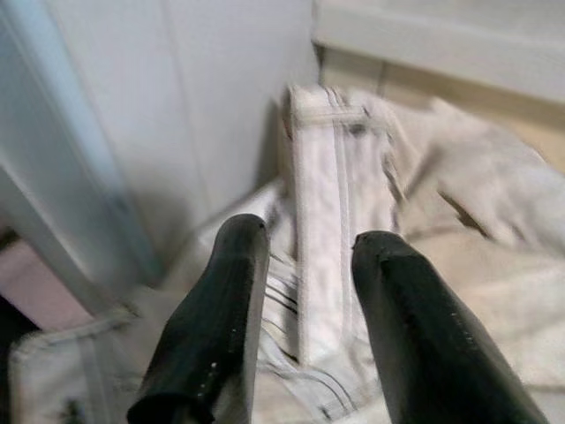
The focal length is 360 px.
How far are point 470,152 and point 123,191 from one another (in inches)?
9.37

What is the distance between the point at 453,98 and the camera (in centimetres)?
27.5

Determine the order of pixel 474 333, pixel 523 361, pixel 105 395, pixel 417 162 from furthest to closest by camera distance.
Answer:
1. pixel 417 162
2. pixel 523 361
3. pixel 105 395
4. pixel 474 333

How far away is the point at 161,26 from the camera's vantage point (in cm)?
17.5

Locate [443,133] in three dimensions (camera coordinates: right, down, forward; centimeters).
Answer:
(12.2, -5.4, 26.0)

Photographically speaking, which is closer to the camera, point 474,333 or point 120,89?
point 474,333

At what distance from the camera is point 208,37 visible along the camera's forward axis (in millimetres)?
205

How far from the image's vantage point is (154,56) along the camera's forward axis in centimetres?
18.0

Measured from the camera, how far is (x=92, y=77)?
157 mm

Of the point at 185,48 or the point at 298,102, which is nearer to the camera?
the point at 185,48

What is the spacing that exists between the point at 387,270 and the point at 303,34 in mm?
261

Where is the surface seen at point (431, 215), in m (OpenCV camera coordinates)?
(0.105, 0.006, 0.243)

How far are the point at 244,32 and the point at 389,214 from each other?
15.4cm

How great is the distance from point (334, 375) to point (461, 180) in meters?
0.158

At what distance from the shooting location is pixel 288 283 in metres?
0.215

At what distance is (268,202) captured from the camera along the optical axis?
0.264m

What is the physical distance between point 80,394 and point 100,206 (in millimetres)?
99

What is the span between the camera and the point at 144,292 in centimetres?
20.3

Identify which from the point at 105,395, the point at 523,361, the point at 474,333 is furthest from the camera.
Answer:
the point at 523,361

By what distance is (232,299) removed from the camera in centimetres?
6.4

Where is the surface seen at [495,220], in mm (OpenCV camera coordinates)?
(146, 9, 236)

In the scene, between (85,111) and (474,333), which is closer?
(474,333)

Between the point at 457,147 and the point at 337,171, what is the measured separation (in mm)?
99
